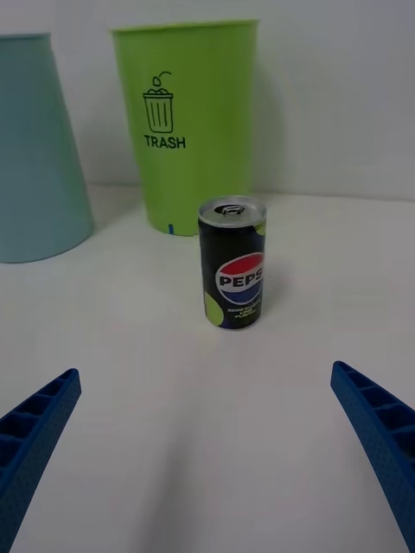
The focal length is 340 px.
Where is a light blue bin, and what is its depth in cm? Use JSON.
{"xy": [35, 152], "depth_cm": 35.4}
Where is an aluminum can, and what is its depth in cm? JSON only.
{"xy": [231, 263], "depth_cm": 25.6}
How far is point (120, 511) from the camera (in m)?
0.187
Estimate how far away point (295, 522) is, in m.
0.178
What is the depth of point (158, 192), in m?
0.415
